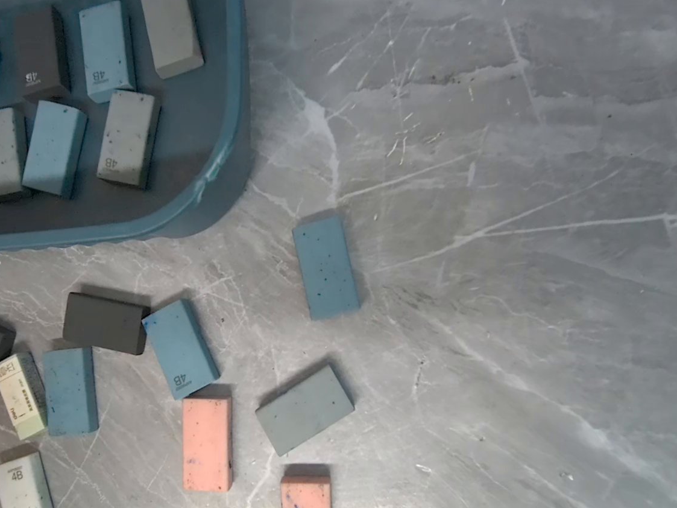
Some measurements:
Imagine looking back at the camera from the far side of the scene. Would the grey-blue eraser at (314,405) be on your left or right compared to the pink eraser at (205,412)?
A: right
B: left
B
If the image's left-right axis were kept as is, which side of the grey-blue eraser at (314,405) would the pink eraser at (205,412) be on: right or left?
A: right
B: left
B
If the robot kept only the right half of the image, would the pale grey eraser at (129,131) still be visible?
A: no
B: yes
A
